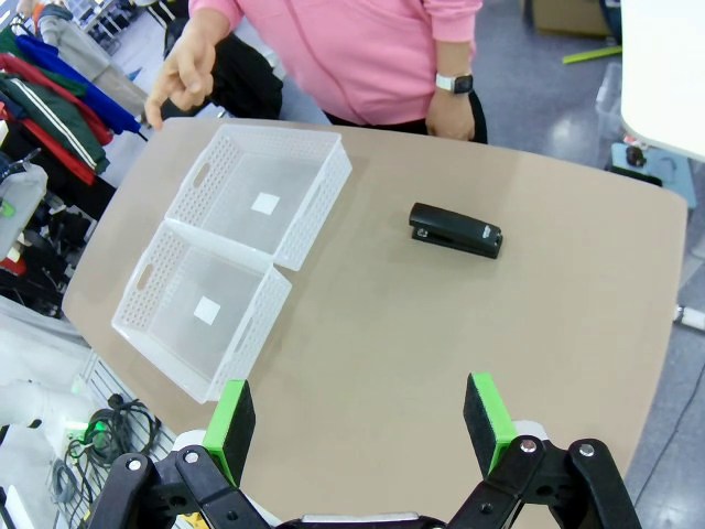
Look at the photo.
Of the two, the smaller and the stapler, the farther is the smaller.
The actual distance between the smaller at (329, 165) and the stapler at (454, 229) is close to 20.9 cm.
Measured end to end, the stapler is approximately 11.6 cm.
